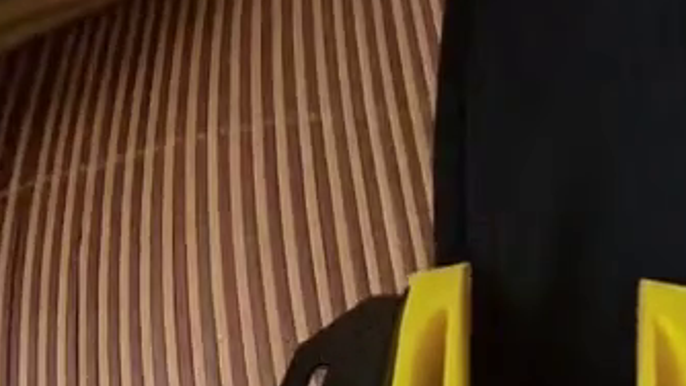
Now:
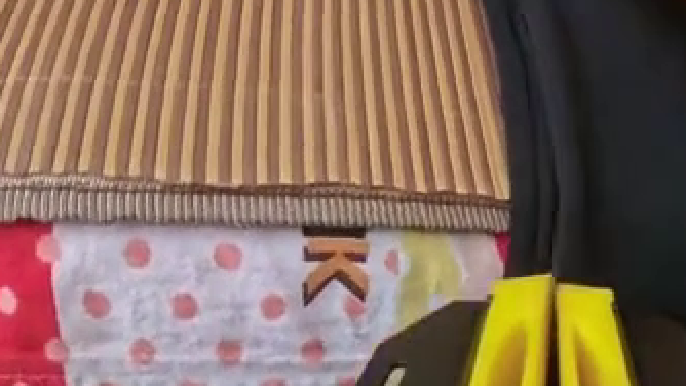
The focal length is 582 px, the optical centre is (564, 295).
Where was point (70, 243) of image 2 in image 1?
out of view
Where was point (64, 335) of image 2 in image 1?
out of view
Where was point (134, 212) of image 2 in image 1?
out of view
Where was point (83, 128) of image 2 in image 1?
out of view
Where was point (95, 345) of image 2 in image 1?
out of view
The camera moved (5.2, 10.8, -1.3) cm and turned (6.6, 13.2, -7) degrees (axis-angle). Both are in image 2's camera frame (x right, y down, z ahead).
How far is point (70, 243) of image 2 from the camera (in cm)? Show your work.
Same point in image 1: out of view, so can't triangulate
Estimated depth ≈ 14.0 cm
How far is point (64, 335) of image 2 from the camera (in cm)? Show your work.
Same point in image 1: out of view, so can't triangulate
Estimated depth ≈ 14.4 cm
